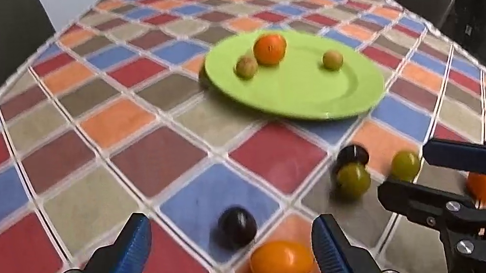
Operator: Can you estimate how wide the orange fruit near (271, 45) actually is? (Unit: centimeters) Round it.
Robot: 4
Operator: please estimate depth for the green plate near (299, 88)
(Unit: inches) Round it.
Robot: 14
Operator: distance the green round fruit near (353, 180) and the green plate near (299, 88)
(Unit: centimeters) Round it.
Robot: 16
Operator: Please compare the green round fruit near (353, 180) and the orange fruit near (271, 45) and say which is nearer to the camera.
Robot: green round fruit
